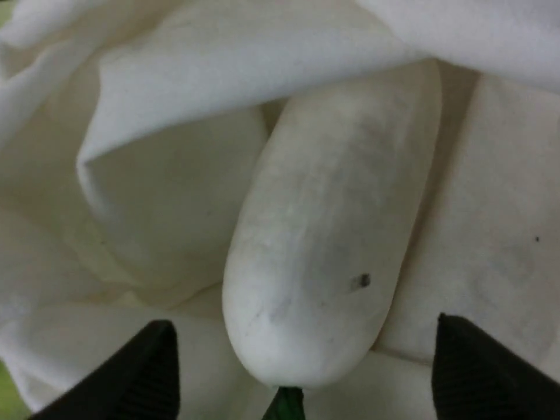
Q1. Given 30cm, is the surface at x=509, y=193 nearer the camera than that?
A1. Yes

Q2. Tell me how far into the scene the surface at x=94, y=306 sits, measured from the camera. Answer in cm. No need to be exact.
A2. 15cm

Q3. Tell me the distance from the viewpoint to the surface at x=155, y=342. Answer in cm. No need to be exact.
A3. 10cm

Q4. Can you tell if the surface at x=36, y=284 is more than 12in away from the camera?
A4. No

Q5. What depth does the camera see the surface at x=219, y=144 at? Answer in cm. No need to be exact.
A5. 19cm

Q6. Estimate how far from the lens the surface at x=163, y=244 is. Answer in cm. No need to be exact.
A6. 19cm

